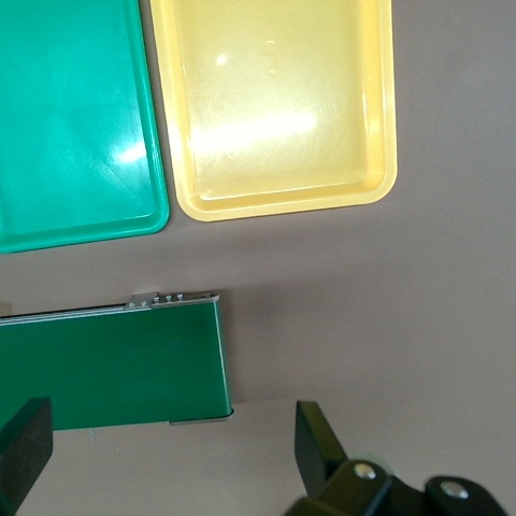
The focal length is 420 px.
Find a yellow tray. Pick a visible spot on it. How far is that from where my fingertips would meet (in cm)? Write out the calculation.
Where the fingertips would meet: pixel (177, 411), depth ≈ 16.4 cm
Yellow tray: pixel (280, 106), depth ≈ 50.8 cm
Ahead = object depth - fingertip depth = 50.8 - 16.4 = 34.4 cm
Right of the fingertips ≈ 10.3 cm
Down from the fingertips ≈ -24.7 cm
Total distance = √(ahead² + right² + down²) = √(34.4² + 10.3² + (-24.7)²) = 43.6 cm
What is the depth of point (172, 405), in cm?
51.7
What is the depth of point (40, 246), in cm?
53.8
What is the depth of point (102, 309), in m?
0.517
